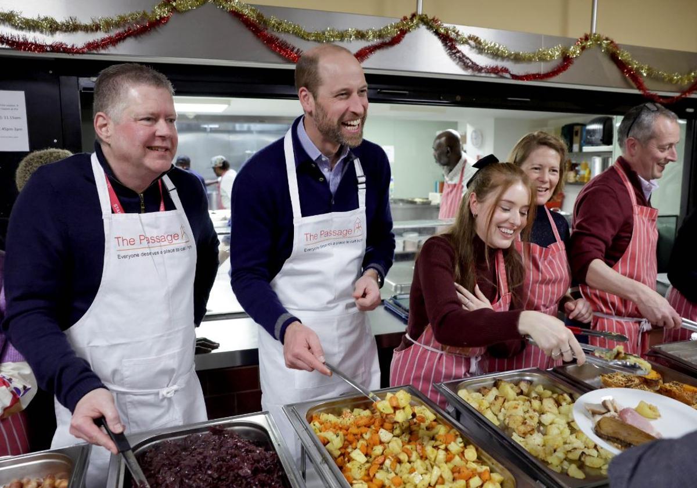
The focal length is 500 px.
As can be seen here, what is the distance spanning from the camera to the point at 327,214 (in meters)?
1.69

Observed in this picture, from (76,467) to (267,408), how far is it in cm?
81

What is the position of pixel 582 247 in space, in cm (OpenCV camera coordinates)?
(97, 2, 207)

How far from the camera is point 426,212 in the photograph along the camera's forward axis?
20.9ft

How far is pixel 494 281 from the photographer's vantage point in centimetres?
178

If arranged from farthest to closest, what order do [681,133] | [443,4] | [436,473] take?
[681,133] > [443,4] > [436,473]

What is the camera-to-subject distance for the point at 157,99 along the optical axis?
4.41ft

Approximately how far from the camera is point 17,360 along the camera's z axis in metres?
1.69

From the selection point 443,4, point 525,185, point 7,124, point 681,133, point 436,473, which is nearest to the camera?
point 436,473

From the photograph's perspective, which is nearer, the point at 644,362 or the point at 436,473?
the point at 436,473

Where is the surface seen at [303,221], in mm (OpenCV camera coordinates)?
(-150, -74, 1664)

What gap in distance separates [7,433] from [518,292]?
1.83 metres

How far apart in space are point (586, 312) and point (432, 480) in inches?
49.5

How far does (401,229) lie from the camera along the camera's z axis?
319cm

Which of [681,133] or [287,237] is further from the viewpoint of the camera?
[681,133]

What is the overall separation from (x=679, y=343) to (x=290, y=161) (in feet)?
4.97

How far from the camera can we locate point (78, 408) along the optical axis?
43.3 inches

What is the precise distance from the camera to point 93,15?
1934mm

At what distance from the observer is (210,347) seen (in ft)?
7.55

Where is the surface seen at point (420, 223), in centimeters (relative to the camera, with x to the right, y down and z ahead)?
(48, -13, 330)

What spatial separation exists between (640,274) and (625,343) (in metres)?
0.31

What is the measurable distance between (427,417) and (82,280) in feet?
3.31

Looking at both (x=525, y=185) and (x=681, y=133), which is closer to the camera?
(x=525, y=185)
